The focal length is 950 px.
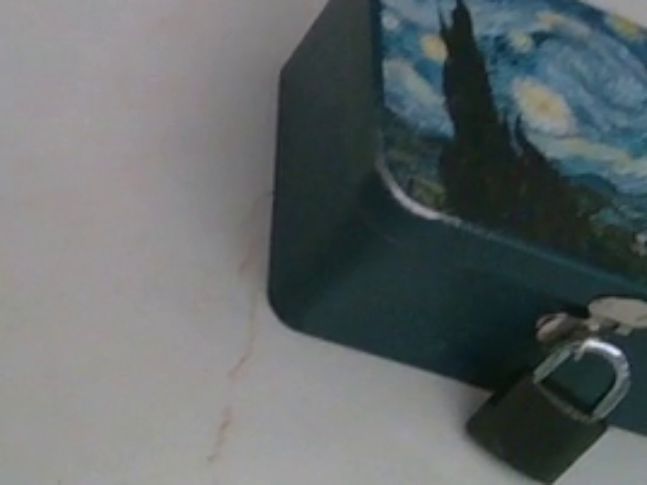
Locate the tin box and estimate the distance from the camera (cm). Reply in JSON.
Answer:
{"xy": [382, 228], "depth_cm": 26.3}

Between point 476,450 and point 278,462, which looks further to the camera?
point 476,450

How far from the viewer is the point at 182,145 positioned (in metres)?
0.330

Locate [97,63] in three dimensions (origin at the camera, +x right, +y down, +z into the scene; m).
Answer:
(-0.081, -0.064, 0.331)

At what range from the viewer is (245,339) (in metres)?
0.301

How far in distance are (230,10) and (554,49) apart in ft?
0.424

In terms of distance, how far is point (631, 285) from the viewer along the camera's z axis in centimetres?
28.5

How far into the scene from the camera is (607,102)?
0.330 metres

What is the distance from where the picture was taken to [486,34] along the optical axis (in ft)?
1.042

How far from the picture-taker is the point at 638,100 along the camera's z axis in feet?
1.116

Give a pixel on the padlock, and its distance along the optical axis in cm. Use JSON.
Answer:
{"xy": [532, 423], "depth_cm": 31.3}

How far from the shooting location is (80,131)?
0.311m

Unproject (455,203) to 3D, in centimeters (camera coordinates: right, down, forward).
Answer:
(3.5, -1.1, 26.4)

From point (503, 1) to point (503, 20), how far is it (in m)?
0.011

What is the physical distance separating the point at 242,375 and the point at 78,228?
0.068 meters

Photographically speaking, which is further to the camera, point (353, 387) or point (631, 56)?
point (631, 56)

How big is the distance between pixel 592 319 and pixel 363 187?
84mm

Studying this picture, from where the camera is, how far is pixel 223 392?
0.942 ft

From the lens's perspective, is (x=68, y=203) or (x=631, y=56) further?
(x=631, y=56)
